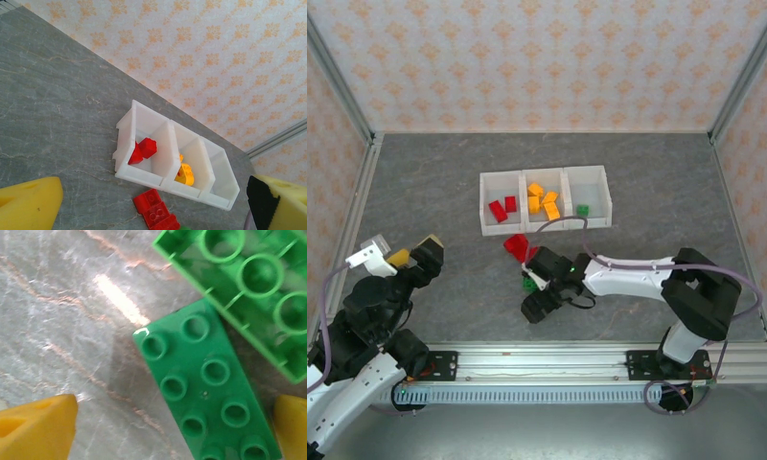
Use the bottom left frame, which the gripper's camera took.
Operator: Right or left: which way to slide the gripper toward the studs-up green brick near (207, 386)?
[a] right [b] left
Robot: [a]
